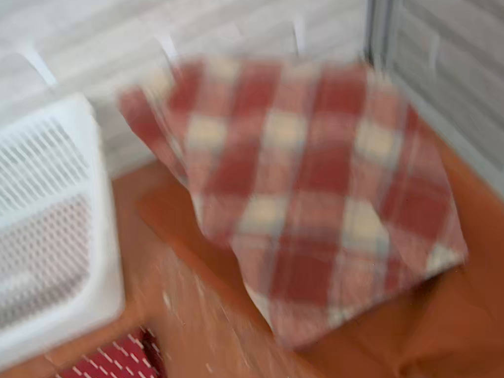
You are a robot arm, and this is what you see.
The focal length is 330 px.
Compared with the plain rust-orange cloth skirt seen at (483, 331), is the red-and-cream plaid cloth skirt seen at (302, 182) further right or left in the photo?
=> left
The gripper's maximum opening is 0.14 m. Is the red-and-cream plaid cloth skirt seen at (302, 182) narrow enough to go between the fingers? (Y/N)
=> N
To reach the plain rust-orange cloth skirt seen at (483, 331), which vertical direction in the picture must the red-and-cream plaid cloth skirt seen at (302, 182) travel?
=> down
